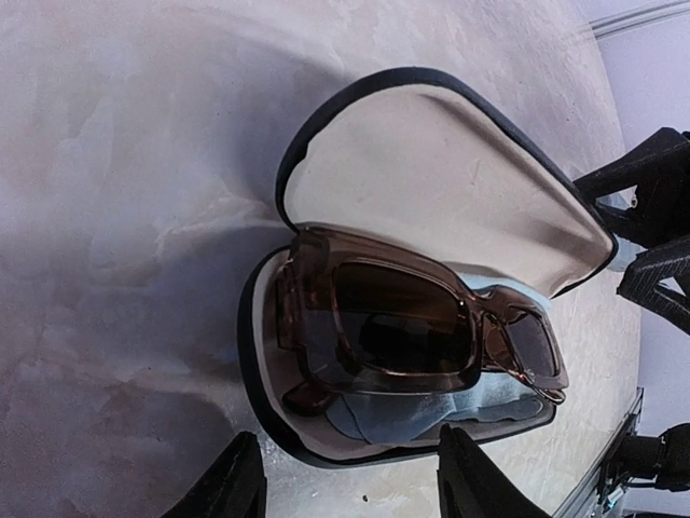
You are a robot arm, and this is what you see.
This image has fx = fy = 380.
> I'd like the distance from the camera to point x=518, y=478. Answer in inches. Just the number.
8.0
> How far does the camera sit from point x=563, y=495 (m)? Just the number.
0.263
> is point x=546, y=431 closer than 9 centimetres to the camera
No
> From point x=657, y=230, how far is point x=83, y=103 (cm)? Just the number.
26.0
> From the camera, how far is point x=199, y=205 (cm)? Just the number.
9.9
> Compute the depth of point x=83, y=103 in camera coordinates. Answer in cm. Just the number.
7.8
